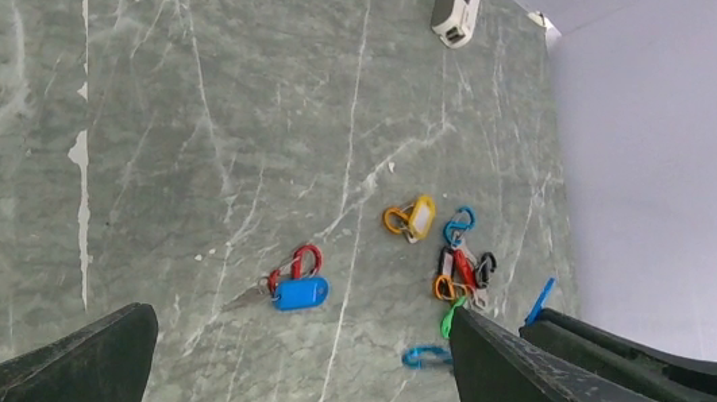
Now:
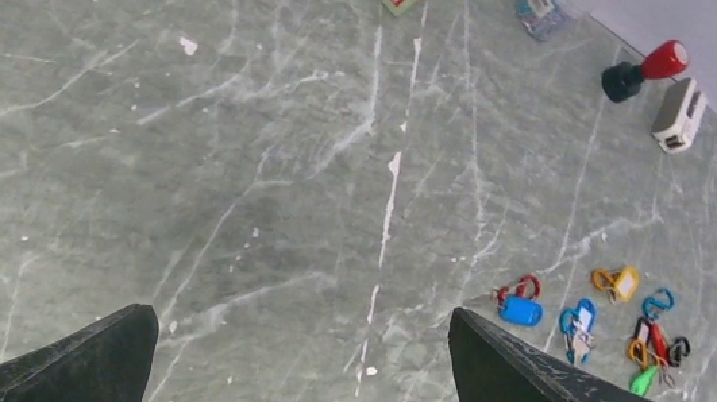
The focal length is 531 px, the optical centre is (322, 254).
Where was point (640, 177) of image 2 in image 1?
[424, 83]
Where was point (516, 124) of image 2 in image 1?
[259, 50]
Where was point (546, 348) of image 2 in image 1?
[341, 323]
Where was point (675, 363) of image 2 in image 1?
[483, 284]
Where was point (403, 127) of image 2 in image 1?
[82, 92]
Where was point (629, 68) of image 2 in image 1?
out of view
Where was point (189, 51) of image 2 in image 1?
out of view
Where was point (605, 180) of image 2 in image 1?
[384, 97]
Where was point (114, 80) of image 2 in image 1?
out of view
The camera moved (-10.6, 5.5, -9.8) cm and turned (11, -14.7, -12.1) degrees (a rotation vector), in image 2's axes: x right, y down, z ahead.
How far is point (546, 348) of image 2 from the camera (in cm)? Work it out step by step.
Same point in image 1: (341, 323)
Lens distortion: small
Corrected for the turn = (341, 323) rotated by (-11, 14.7, 12.1) degrees = (457, 454)
Disparity in y = 454 - 348 = 106 px
Pixels from centre = 454 - 254 = 200 px
Depth = (focal length * move down - pixels from centre * move ahead) / disparity = (531 * 5.5 - 200 * (-9.8)) / 106 = (2920.5 - (-1960)) / 106 = 4880.5 / 106 = 46.0 cm
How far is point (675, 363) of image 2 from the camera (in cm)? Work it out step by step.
Same point in image 1: (483, 284)
Lens distortion: small
Corrected for the turn = (483, 284) rotated by (-11, 14.7, 12.1) degrees = (634, 454)
Disparity in y = 454 - 363 = 91 px
Pixels from centre = 454 - 254 = 200 px
Depth = (focal length * move down - pixels from centre * move ahead) / disparity = (531 * 5.5 - 200 * (-9.8)) / 91 = (2920.5 - (-1960)) / 91 = 4880.5 / 91 = 53.6 cm
